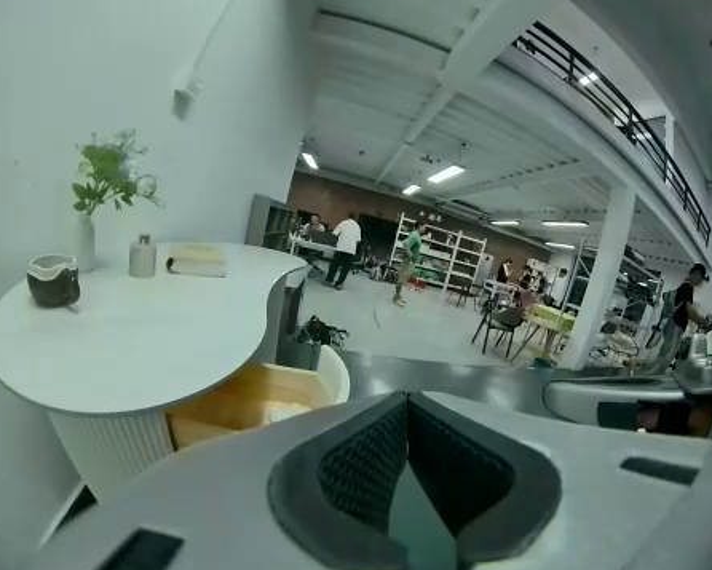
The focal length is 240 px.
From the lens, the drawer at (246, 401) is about 55.0 cm away.
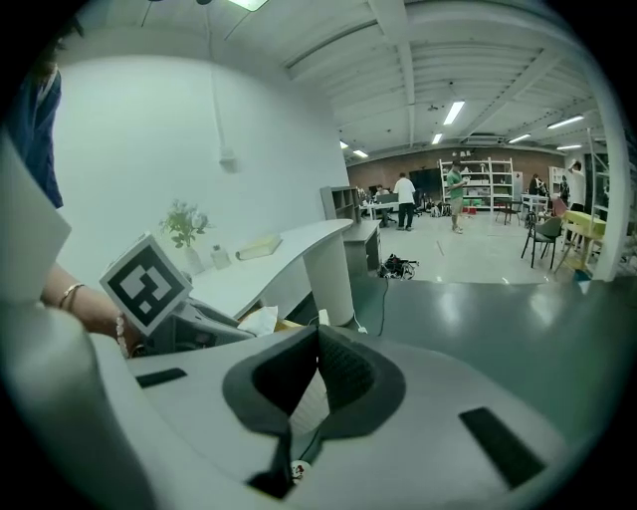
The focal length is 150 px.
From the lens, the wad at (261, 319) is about 21.1 cm away.
